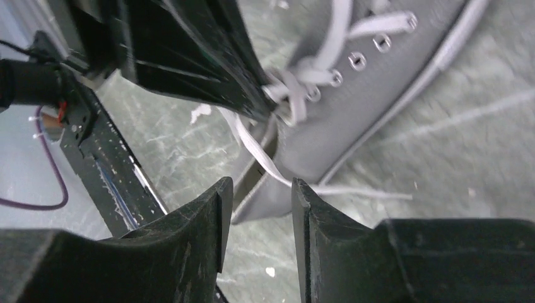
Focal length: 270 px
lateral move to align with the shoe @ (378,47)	6.6 cm right.
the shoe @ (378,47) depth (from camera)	15.7 cm.
